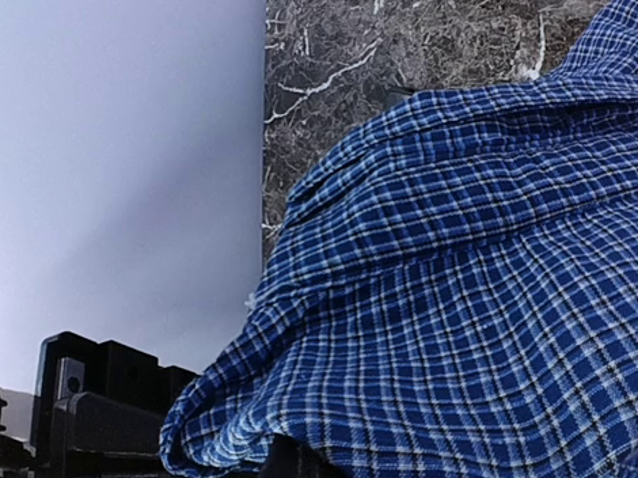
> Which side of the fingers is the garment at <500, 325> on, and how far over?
Right 4.8 cm.
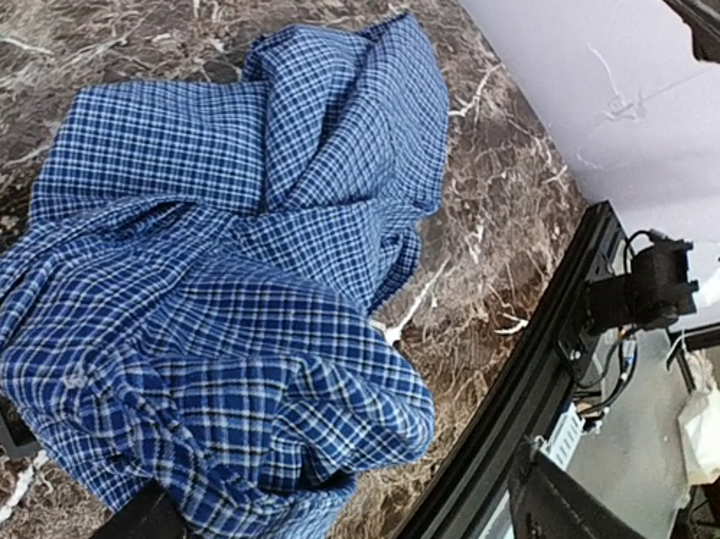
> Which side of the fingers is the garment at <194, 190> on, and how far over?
Left 8.2 cm.
